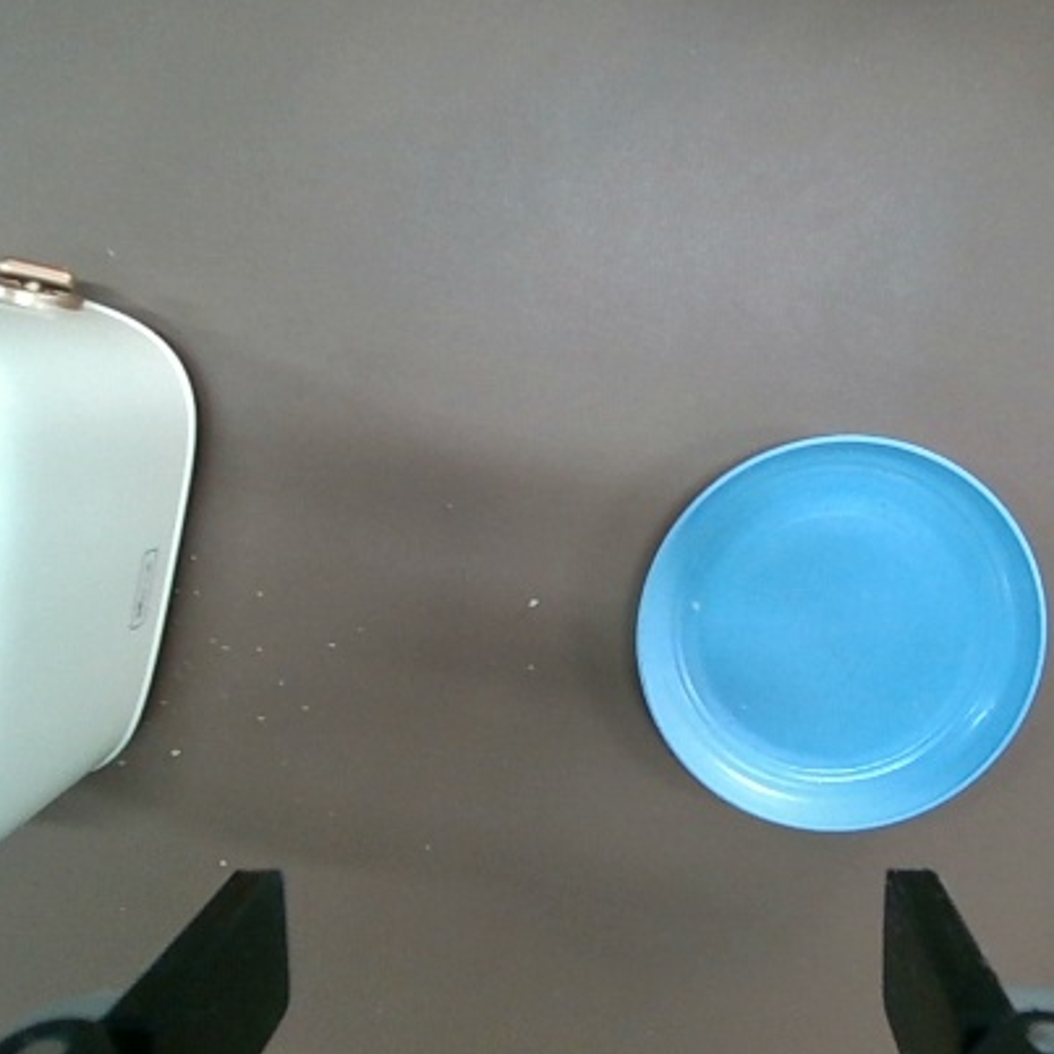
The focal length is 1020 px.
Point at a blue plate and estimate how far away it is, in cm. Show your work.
Position in the image: (843, 608)
Endpoints: (639, 634), (1044, 634)
Apparent size = 1044 - 639 = 405 px
Physical size ~ 19.7 cm
Depth = focal length * physical size / apparent size = 1020 * 19.7 / 405 = 49.6 cm
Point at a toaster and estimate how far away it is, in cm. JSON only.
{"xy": [1, 425], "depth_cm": 33.5}
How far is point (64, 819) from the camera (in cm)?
51.9
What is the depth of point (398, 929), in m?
0.535
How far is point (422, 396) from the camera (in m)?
0.489
